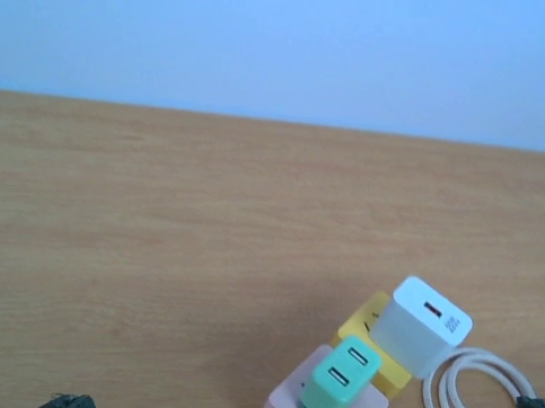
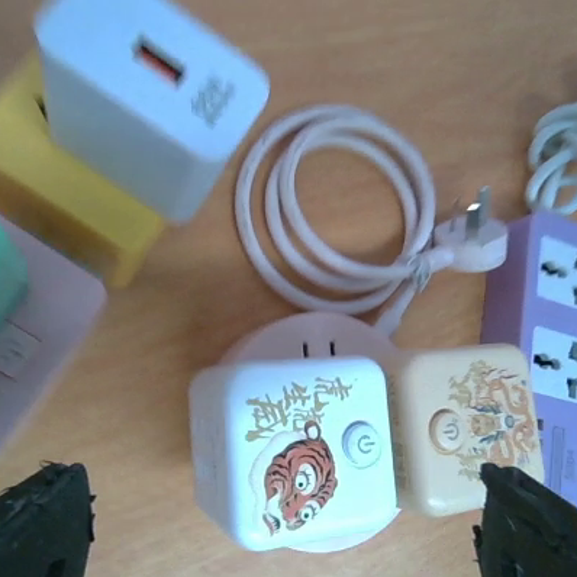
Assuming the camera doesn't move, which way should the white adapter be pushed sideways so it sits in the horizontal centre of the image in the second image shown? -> right
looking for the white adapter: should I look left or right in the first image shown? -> right
